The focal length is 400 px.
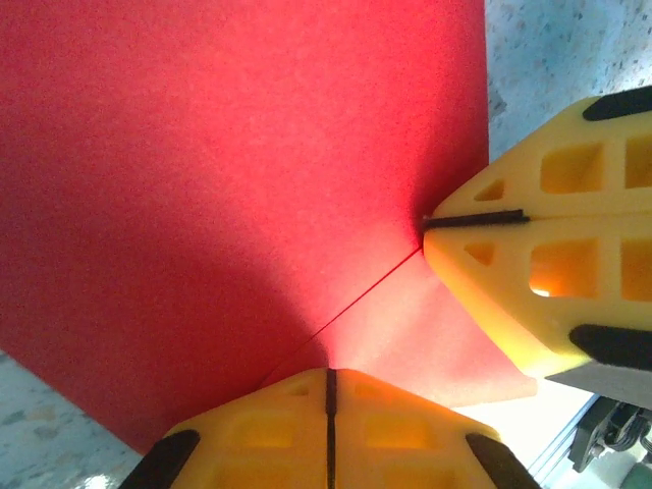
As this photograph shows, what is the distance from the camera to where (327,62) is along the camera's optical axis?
63mm

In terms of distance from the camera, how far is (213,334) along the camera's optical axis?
0.07m

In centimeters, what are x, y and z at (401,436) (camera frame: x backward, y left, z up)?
(-7.0, -1.4, -3.4)

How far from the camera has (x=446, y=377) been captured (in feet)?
0.41

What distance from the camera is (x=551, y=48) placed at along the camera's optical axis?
0.318 feet

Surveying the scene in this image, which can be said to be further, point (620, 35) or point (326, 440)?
point (620, 35)

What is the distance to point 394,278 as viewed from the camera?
0.305 ft

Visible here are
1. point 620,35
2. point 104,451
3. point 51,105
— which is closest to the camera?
point 51,105

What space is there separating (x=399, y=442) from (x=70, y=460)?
55mm

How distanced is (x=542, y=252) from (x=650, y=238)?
1.6cm

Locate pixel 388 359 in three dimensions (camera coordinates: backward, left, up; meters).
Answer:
(-0.104, -0.016, -0.030)

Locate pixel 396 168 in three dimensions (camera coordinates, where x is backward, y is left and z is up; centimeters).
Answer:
(-8.0, -1.4, 1.5)

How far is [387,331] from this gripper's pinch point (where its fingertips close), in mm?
20

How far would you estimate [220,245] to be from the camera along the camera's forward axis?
6.5 centimetres

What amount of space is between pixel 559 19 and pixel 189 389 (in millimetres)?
117

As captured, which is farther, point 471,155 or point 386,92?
point 471,155

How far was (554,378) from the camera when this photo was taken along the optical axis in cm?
7.6

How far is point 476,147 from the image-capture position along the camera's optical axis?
0.09 meters

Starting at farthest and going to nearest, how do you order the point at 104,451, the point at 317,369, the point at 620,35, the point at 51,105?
the point at 620,35, the point at 317,369, the point at 104,451, the point at 51,105

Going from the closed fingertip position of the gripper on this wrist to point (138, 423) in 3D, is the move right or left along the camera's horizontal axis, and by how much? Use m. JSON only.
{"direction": "left", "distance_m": 0.033}

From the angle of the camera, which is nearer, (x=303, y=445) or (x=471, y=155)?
(x=303, y=445)

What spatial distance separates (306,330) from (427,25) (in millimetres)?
63

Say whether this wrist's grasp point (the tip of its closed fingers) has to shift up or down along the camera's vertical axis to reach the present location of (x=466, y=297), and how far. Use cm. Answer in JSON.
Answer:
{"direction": "up", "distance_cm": 2.3}

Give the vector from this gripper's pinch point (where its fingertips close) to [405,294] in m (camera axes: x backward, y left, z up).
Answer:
(-0.005, -0.018, 0.022)

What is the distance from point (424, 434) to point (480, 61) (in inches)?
2.90

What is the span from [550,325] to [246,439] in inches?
2.18

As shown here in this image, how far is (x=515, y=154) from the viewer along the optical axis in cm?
8.0
